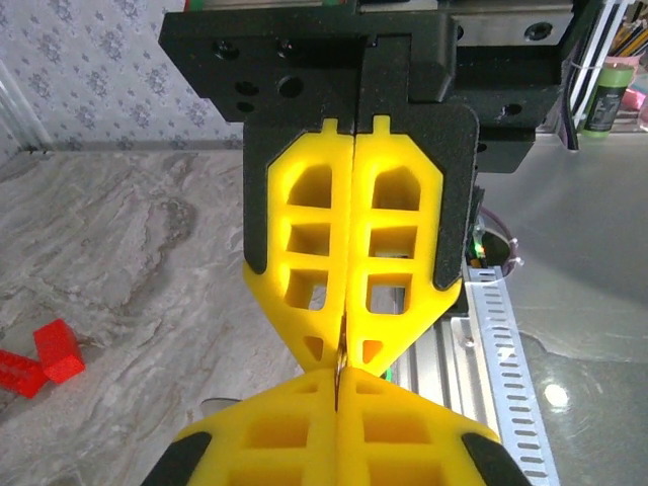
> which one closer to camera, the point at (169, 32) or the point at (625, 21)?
the point at (169, 32)
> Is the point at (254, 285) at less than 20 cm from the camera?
yep
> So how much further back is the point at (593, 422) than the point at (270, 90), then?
24.7 cm
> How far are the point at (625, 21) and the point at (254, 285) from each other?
75.4 cm
